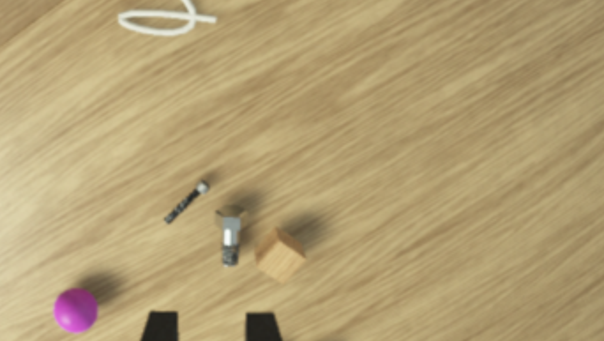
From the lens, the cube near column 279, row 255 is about 46.1 cm away.
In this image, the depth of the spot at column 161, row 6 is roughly 40.7 cm.
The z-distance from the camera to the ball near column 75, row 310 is 44.2 cm.
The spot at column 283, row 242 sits 46.0 cm from the camera.
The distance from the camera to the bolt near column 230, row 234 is 45.9 cm.
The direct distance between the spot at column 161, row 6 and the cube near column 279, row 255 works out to 23.0 cm.
